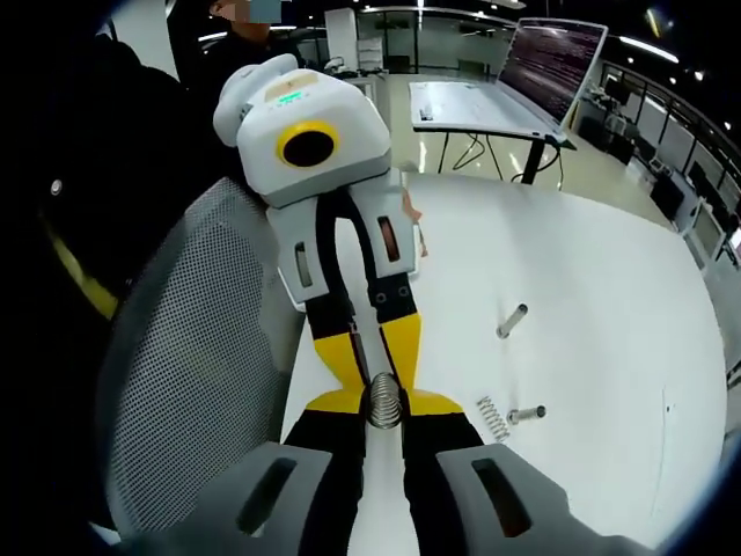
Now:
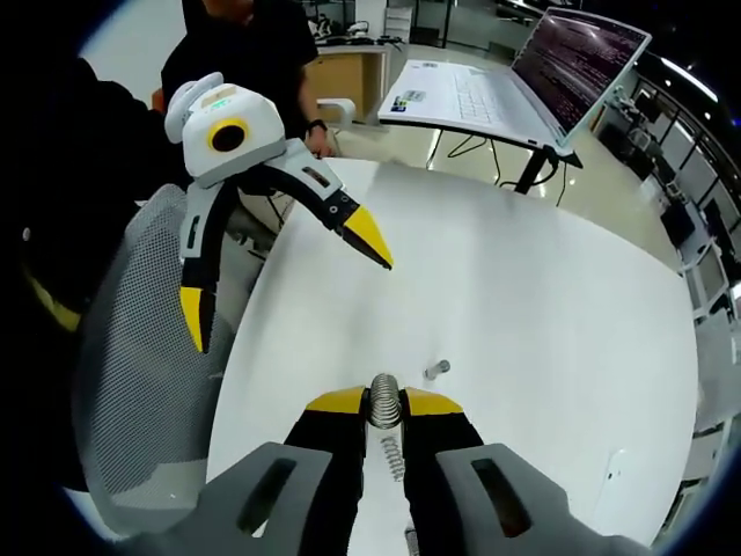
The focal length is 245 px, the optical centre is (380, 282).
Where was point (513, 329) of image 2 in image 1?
[555, 288]
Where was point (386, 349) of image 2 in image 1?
[459, 318]
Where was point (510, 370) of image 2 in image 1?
[563, 321]
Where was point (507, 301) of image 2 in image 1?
[544, 267]
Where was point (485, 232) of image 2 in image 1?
[511, 216]
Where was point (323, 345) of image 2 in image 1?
hidden
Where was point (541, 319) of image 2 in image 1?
[574, 278]
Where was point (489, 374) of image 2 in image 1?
[548, 327]
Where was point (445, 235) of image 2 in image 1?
[480, 222]
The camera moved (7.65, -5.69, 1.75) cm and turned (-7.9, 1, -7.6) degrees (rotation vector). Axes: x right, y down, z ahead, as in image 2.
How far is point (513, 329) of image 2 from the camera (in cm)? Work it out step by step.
In image 1: (555, 288)
Lens distortion: too large to triangulate
Estimated depth ≈ 27.0 cm
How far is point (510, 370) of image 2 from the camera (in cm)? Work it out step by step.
In image 1: (563, 321)
Lens distortion: too large to triangulate
Estimated depth ≈ 24.8 cm
